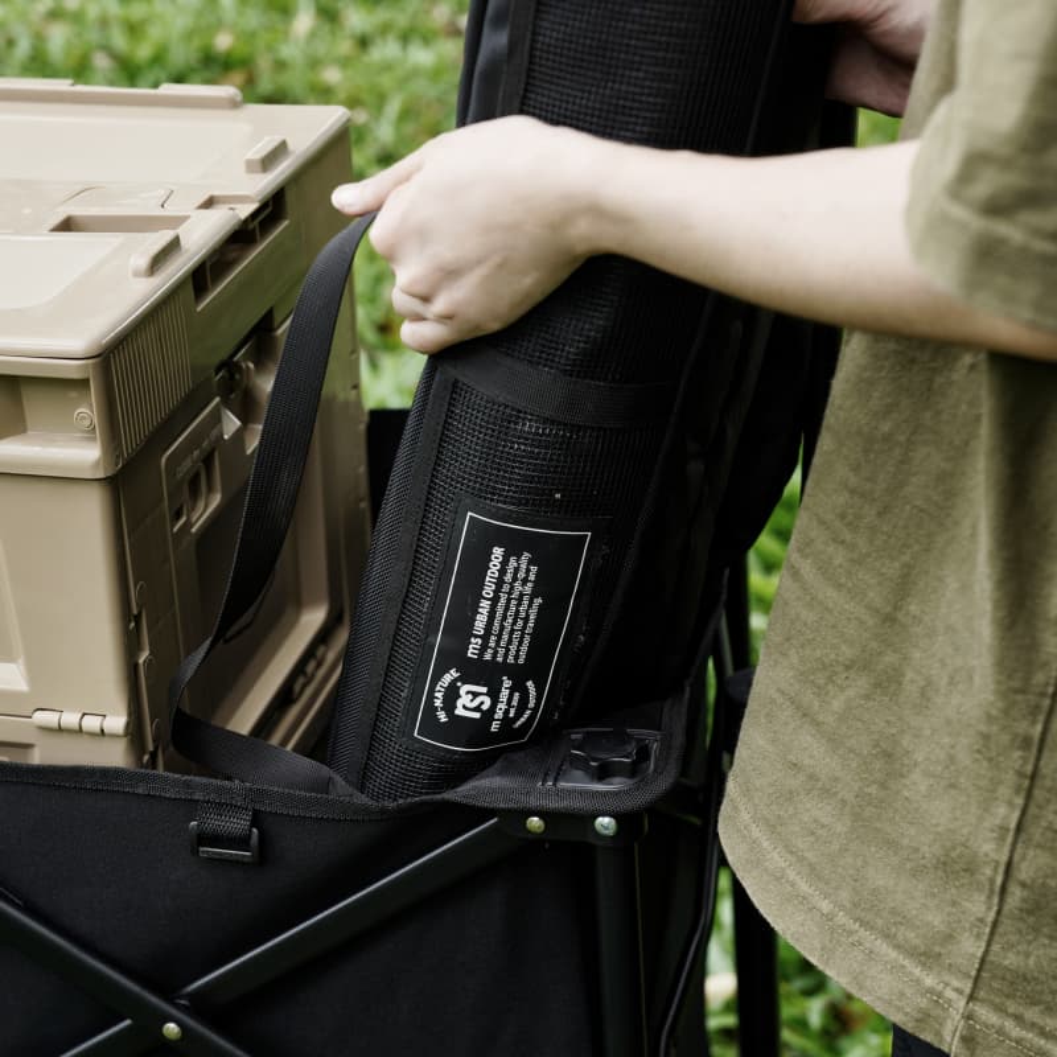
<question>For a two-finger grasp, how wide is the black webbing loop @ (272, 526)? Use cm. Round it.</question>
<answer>2 centimeters</answer>
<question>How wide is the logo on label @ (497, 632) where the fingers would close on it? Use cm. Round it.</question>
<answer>6 centimeters</answer>
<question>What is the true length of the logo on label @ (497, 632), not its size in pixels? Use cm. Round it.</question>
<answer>11 centimeters</answer>
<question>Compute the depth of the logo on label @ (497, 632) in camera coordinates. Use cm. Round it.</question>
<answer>114 centimeters</answer>
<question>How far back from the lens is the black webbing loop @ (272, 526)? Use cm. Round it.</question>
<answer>113 centimeters</answer>
